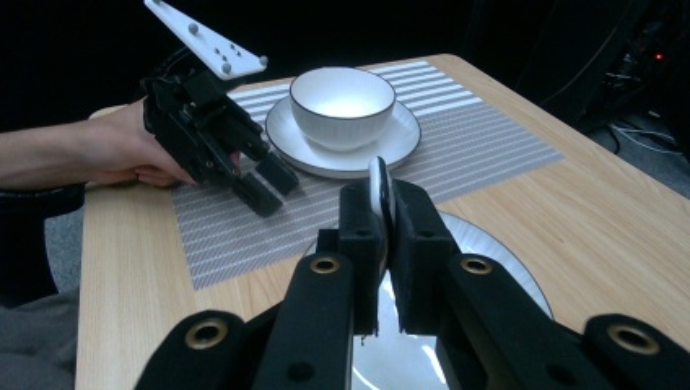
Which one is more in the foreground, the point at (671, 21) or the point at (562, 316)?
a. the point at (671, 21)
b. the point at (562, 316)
b
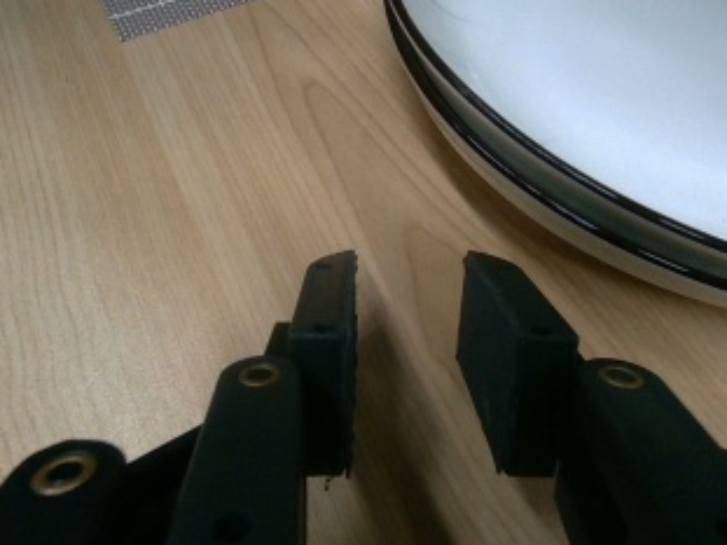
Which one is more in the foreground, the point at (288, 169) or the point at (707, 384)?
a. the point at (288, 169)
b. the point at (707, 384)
b
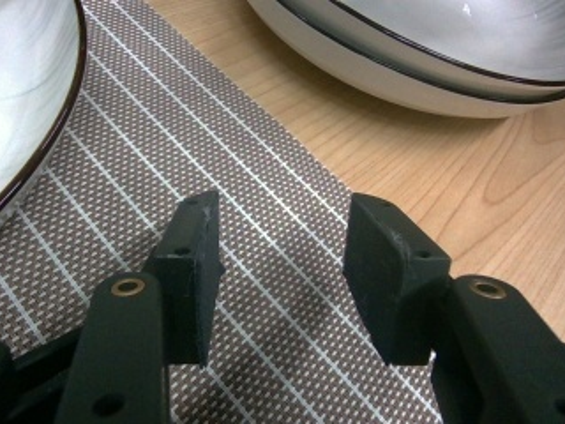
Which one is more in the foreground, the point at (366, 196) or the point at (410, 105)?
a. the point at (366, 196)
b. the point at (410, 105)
a
